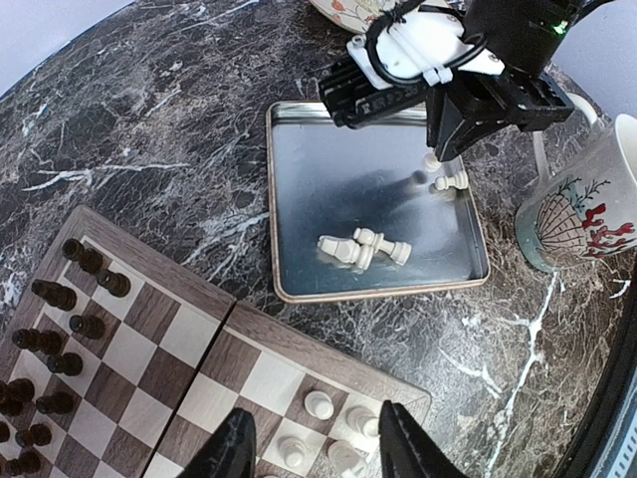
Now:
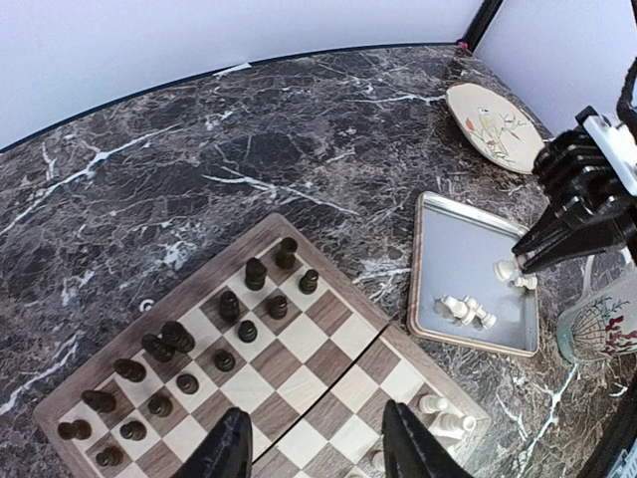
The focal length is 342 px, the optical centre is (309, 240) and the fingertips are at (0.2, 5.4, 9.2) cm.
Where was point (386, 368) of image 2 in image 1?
[243, 368]
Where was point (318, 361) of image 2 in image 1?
[154, 379]
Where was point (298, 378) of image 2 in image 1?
[136, 405]
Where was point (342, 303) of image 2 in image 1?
[165, 294]
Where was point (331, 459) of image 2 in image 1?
out of view
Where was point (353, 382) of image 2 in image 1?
[203, 397]
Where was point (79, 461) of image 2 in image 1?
out of view
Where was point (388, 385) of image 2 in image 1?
[251, 390]
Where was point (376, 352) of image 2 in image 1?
[223, 349]
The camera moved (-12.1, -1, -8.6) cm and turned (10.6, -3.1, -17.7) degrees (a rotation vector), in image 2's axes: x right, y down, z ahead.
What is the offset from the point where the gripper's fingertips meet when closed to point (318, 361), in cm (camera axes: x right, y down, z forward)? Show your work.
In image 1: (154, 379)
Lens distortion: too large to triangulate
Depth ≈ 25.9 cm
Right of the camera ≈ 0.7 cm
Down from the camera ≈ 9.6 cm
From the fingertips = (right, down, depth) - fingertips = (0.7, 9.6, 25.9) - (0.2, 5.4, 9.2) = (0.5, 4.2, 16.7) cm
Would closing now pinch that exact spot? no
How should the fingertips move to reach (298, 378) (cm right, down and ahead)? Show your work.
In image 1: (136, 405)
Lens distortion: too large to triangulate
Depth ≈ 25.0 cm
Right of the camera ≈ -0.9 cm
Down from the camera ≈ 10.7 cm
From the fingertips = (right, down, depth) - fingertips = (-0.9, 10.7, 25.0) - (0.2, 5.4, 9.2) = (-1.1, 5.3, 15.8) cm
Would closing now pinch that exact spot? no
